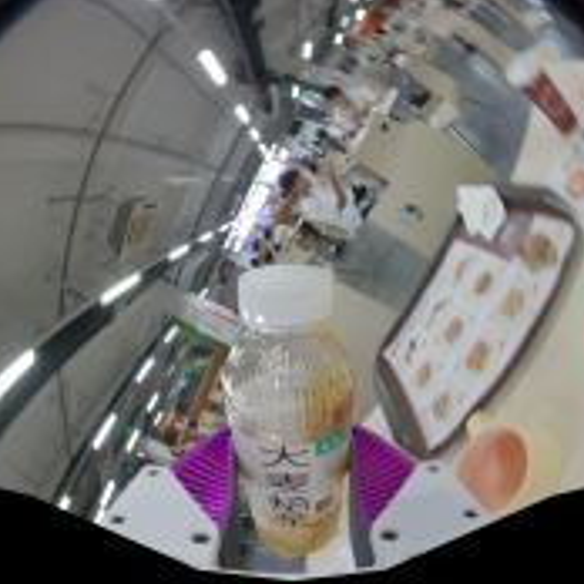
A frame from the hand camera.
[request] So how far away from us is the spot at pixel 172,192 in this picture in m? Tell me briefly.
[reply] Roughly 5.57m.
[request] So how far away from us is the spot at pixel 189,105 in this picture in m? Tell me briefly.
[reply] Roughly 4.33m.
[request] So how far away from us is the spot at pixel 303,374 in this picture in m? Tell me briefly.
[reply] Roughly 0.10m.
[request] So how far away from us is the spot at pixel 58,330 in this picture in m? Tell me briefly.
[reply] Roughly 2.75m.
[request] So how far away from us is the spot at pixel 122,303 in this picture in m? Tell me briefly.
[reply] Roughly 4.45m.
